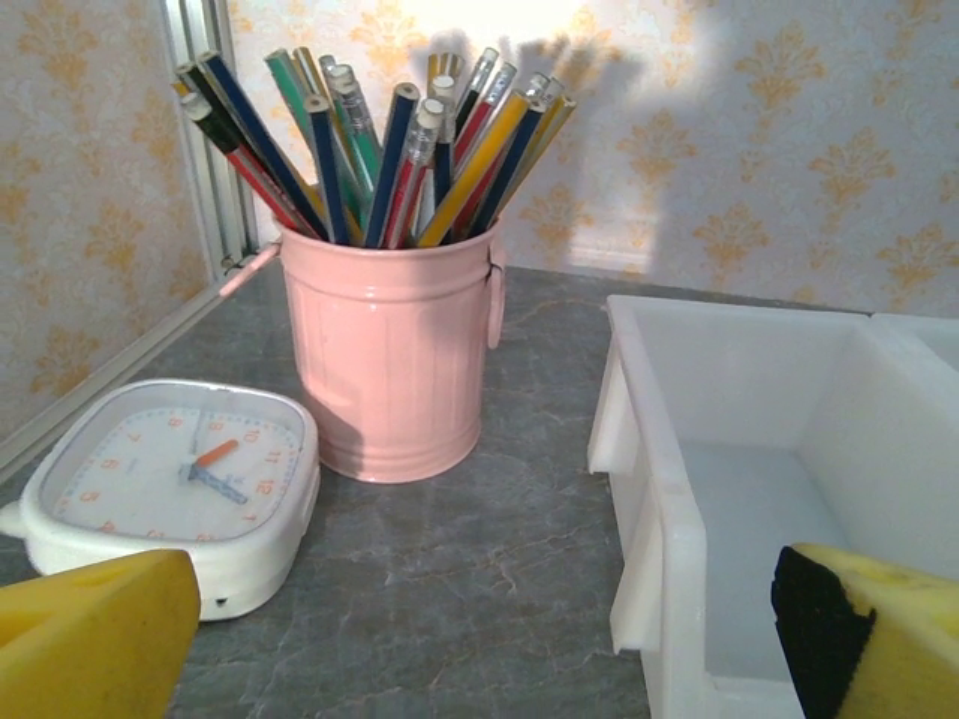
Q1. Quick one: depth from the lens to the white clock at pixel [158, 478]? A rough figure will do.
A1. Approximately 217 mm.

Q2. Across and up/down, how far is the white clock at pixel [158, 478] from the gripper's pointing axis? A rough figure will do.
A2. 119 mm to the left; 62 mm down.

